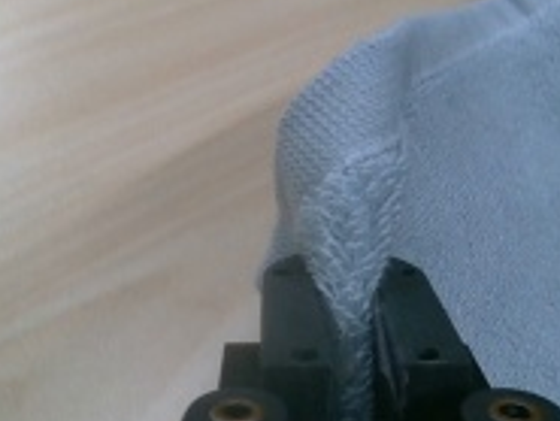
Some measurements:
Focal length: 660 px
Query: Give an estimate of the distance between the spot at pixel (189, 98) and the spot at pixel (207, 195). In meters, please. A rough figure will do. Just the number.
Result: 0.05
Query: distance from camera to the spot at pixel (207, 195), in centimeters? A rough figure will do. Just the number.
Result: 20
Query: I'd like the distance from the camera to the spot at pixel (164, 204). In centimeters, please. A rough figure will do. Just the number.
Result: 20
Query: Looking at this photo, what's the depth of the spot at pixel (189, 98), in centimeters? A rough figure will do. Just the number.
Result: 23
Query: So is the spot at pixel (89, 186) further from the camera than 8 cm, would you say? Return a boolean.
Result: True
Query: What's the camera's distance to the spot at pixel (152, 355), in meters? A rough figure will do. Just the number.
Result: 0.16
